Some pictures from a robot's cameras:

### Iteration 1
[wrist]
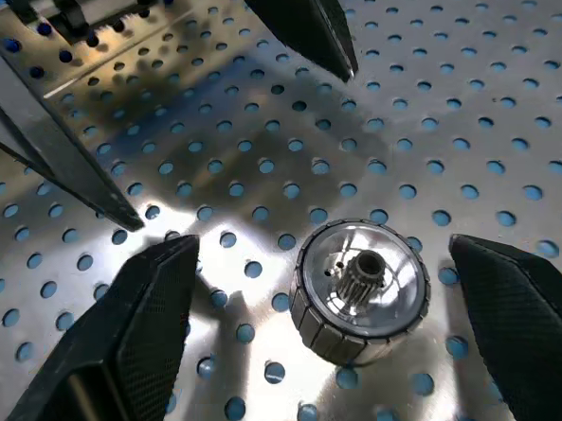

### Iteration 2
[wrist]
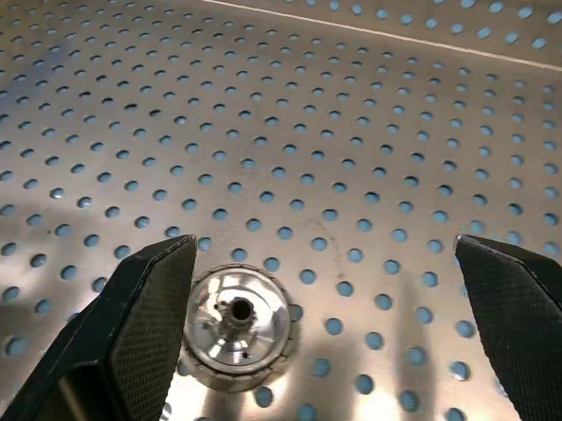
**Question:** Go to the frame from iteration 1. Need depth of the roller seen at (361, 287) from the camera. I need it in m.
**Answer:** 0.090

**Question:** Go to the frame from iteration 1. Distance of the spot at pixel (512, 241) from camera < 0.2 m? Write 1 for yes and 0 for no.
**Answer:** 1

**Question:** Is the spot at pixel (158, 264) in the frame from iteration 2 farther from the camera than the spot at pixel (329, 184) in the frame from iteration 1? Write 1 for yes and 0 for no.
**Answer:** 0

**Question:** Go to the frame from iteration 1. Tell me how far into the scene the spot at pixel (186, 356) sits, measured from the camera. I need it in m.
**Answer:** 0.108

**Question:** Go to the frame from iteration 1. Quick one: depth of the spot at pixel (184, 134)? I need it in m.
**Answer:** 0.154

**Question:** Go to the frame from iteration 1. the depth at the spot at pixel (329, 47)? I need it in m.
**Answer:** 0.110

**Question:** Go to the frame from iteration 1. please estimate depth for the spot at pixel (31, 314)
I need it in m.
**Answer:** 0.118

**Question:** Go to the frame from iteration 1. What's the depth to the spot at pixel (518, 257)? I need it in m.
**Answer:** 0.078

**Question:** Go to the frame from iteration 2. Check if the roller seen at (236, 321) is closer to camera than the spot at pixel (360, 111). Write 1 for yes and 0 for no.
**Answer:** 1

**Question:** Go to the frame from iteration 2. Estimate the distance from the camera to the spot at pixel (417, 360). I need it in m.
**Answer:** 0.135

